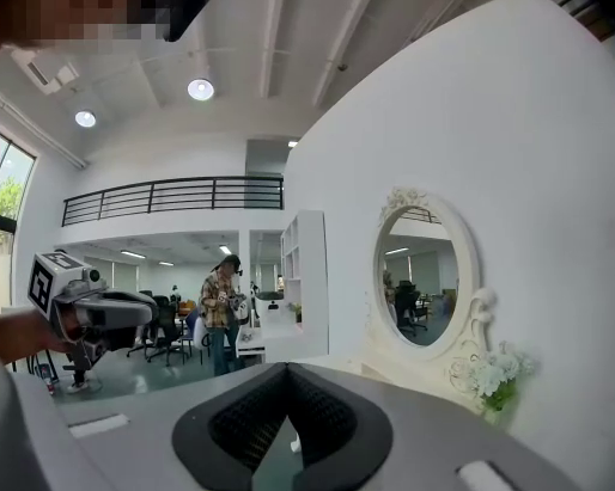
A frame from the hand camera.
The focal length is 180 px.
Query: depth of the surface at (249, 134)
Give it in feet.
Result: The surface at (249, 134) sits about 13 ft away.
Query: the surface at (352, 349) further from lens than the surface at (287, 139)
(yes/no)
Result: no
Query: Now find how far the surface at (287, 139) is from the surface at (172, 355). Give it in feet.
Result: About 17 ft, straight-line.
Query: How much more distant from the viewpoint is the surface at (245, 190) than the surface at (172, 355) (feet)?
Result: Close to 5 ft.
